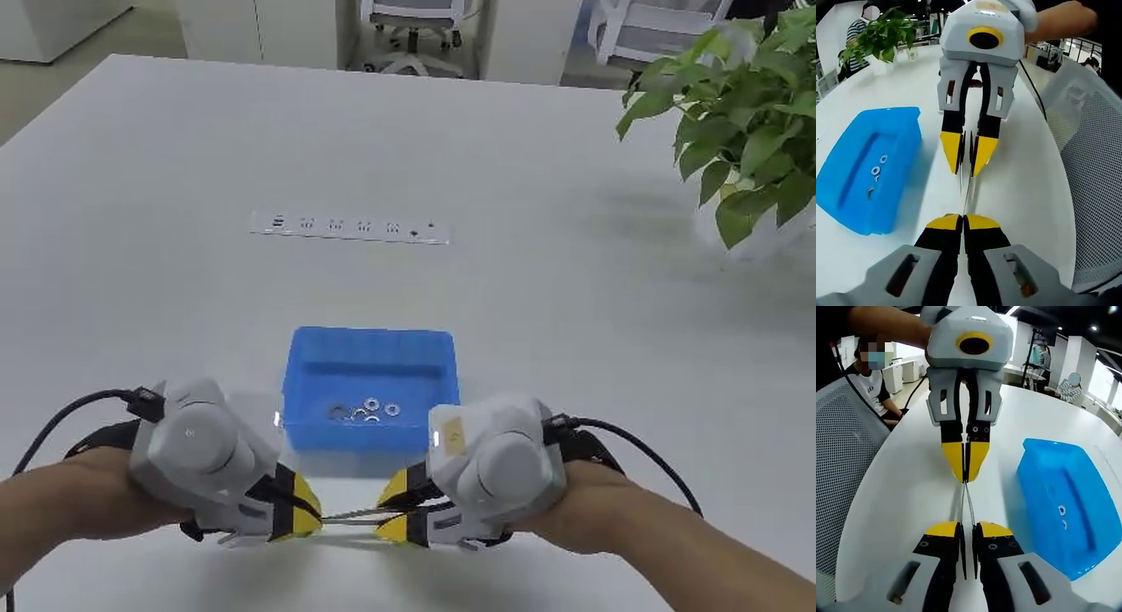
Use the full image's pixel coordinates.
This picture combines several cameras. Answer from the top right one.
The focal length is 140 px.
Input: From where this photo was taken, how far away is the surface at (1032, 153)?
Output: 194 millimetres
Input: How far is the surface at (903, 167) from the surface at (951, 202)?
Output: 70 millimetres
Input: More than 2000 millimetres between the camera and the surface at (1054, 61)? Answer yes or no.
Output: yes
Input: How distant is the surface at (1040, 153) from the surface at (1032, 153)?
Output: 16 millimetres
